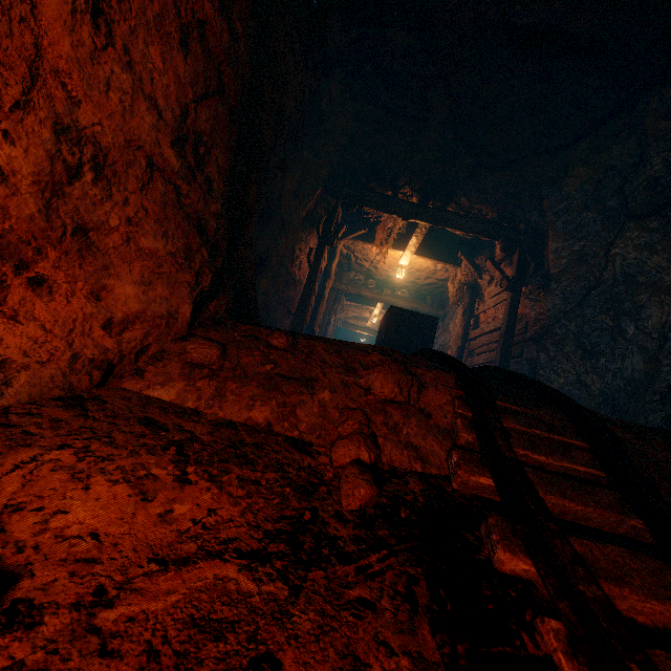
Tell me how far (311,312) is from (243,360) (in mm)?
7490

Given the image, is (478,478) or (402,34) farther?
(402,34)

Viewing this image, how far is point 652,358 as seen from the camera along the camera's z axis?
3992mm

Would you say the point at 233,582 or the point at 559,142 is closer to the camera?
the point at 233,582

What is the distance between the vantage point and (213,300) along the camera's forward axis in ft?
7.75

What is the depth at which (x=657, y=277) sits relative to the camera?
14.0 feet

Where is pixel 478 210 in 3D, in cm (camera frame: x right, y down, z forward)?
(320, -280, 749)

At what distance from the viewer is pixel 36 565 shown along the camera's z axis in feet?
2.86

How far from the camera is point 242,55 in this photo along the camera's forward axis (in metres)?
2.42

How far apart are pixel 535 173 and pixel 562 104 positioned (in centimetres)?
150

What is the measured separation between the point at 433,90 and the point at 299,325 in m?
4.54

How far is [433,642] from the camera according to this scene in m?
0.87

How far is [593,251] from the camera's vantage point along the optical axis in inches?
223

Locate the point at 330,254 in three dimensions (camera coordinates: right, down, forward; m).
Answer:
(-0.14, -2.39, 9.88)

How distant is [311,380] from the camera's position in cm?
206

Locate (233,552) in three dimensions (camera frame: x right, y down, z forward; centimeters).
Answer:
(-32, 68, 106)

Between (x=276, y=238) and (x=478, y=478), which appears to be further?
(x=276, y=238)

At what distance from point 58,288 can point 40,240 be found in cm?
23

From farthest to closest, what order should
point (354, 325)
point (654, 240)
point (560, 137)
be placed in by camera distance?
point (354, 325), point (560, 137), point (654, 240)

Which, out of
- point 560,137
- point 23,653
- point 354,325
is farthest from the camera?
point 354,325

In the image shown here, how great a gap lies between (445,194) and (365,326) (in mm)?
12913

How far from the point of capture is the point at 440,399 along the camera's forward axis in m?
2.12

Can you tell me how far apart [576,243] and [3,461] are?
7.59 metres
